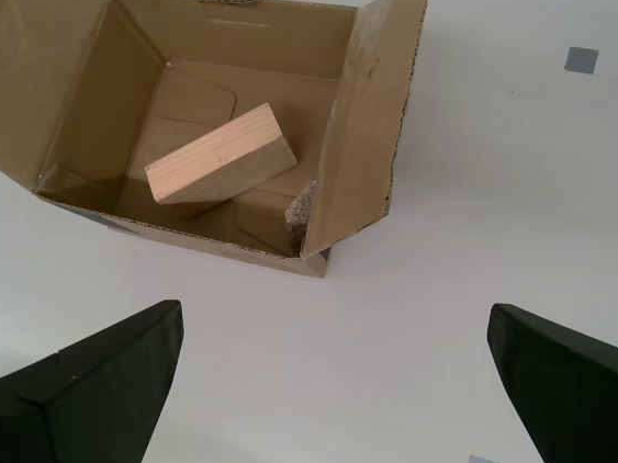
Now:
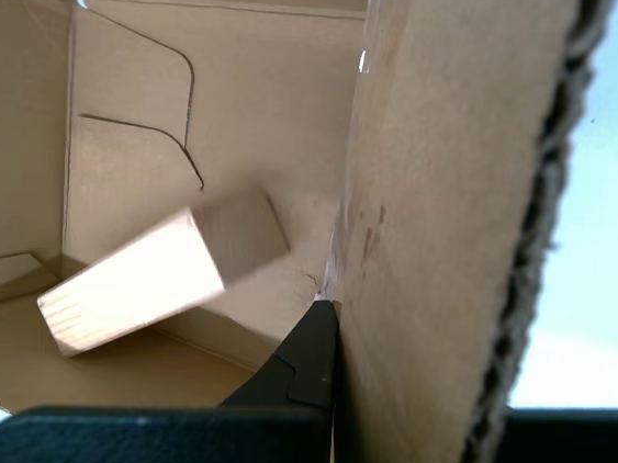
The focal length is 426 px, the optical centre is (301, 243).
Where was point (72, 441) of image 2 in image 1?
on the gripper
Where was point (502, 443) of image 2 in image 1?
on the gripper
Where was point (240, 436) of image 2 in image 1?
on the gripper
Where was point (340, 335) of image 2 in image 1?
on the gripper
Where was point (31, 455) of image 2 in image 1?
on the gripper
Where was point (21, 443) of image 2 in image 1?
on the gripper
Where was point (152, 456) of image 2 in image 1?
on the gripper
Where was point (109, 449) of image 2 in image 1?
on the gripper
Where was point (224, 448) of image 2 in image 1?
on the gripper
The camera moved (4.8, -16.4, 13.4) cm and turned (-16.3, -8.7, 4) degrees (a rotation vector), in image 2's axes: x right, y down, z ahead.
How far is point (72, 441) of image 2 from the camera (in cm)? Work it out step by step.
In image 1: it moves with the camera, so can't triangulate
Depth ≈ 3.3 cm
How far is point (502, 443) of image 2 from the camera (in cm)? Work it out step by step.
In image 1: it moves with the camera, so can't triangulate
Depth ≈ 3.8 cm
